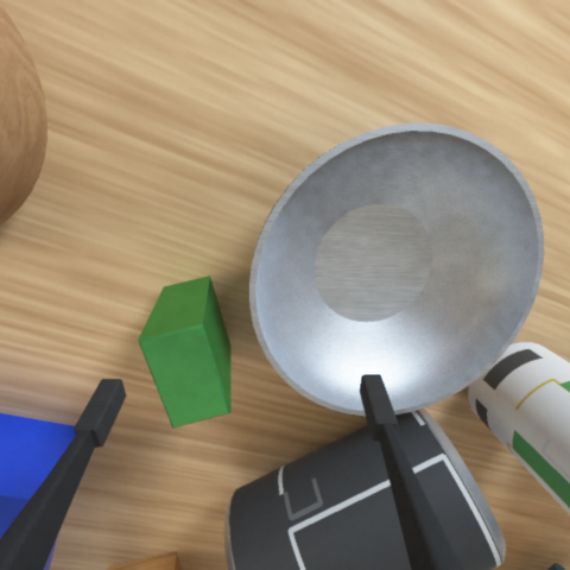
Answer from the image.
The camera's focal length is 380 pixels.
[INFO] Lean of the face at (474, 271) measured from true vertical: 52 degrees
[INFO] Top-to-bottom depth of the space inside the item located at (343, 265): 3 centimeters
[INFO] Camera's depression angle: 69 degrees
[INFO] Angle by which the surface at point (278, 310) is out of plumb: 46 degrees
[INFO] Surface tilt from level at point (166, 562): 90 degrees
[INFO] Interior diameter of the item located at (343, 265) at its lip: 12 centimeters
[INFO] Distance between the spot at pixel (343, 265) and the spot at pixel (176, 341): 9 centimeters
